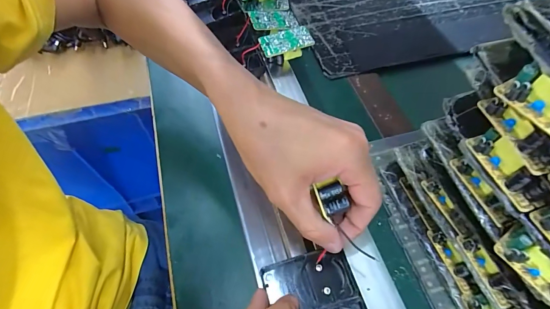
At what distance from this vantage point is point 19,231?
0.313 meters

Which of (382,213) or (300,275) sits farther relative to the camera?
(382,213)

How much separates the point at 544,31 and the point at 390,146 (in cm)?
21.7

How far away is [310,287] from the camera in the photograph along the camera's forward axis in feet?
0.877

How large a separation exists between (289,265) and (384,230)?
0.135 metres

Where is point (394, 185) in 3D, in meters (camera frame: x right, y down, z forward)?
(0.139, 0.036, 0.353)

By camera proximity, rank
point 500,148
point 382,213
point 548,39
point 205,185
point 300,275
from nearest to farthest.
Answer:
1. point 548,39
2. point 500,148
3. point 300,275
4. point 382,213
5. point 205,185

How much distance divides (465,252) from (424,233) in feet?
0.150

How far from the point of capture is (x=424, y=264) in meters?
0.315

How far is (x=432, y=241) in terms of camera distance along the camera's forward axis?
31.7 cm

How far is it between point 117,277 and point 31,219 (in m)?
0.126

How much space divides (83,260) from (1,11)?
271 millimetres

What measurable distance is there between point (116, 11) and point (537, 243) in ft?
1.273

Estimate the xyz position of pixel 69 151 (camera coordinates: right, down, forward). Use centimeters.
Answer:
(-34.8, -0.5, 51.1)

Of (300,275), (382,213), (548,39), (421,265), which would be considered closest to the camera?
(548,39)

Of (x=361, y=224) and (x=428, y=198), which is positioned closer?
(x=361, y=224)

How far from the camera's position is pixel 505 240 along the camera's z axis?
23.2 cm

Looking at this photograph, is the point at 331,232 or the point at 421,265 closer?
the point at 331,232

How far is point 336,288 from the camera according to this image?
10.35 inches

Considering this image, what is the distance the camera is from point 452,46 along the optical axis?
493 millimetres

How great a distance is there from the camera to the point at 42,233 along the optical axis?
331mm

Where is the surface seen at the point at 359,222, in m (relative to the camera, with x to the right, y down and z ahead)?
(0.063, 0.051, 0.227)

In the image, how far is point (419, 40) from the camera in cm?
49.6
